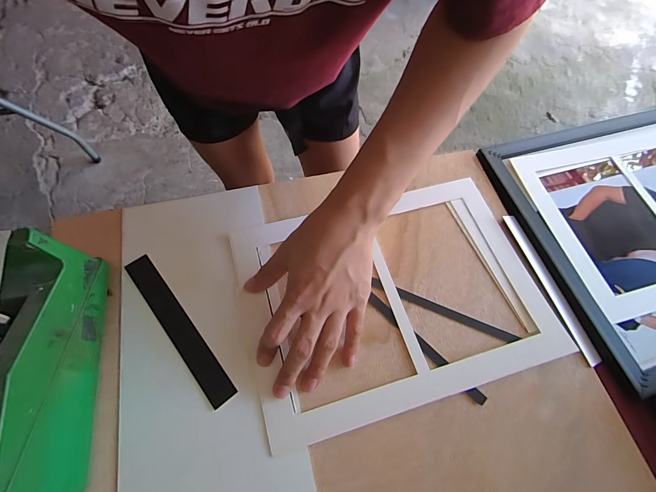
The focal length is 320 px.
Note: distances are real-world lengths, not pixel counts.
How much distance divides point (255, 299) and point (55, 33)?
7.524 feet

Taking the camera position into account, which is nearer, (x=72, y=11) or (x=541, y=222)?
(x=541, y=222)

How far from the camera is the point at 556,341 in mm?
327

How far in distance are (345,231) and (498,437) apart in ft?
0.759

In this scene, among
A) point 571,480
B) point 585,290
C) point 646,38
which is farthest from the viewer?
point 646,38

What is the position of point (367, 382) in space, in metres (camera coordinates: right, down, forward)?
(0.037, 0.130, 0.308)

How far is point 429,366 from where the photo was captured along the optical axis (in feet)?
1.029

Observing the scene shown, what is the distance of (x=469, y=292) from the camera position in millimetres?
352

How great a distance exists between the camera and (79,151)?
1337mm

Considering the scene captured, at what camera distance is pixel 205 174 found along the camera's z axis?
4.245 feet

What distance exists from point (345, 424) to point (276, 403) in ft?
0.214

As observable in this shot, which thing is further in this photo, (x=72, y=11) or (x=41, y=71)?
(x=72, y=11)

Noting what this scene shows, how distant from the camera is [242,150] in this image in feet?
1.976

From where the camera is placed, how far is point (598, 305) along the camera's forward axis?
1.138 feet

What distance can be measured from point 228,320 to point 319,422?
12.9 centimetres

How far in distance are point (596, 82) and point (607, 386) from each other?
6.737ft

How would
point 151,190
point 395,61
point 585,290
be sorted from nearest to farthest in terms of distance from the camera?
point 585,290 → point 151,190 → point 395,61

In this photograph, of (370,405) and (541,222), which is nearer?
(370,405)

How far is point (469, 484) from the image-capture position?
27.7 cm

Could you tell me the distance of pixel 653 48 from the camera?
188.5 centimetres

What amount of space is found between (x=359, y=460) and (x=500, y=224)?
0.971ft

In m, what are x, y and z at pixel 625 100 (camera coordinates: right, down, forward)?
(1.488, -0.730, 1.621)

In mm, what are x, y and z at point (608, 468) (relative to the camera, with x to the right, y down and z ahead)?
(246, 196, 285)
